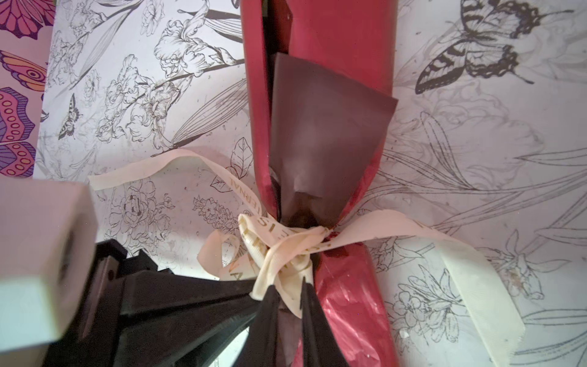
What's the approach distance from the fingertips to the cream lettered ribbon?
approximately 2.4 cm
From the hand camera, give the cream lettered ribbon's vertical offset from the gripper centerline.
up by 0.4 cm
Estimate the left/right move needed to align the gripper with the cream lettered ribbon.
left by 0.3 cm
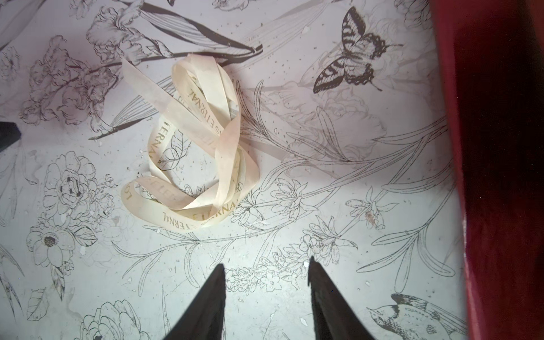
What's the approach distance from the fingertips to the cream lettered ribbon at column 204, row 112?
approximately 17.8 cm
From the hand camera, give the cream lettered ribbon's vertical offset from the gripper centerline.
up by 3.6 cm
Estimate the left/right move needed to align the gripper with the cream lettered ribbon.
left by 7.4 cm
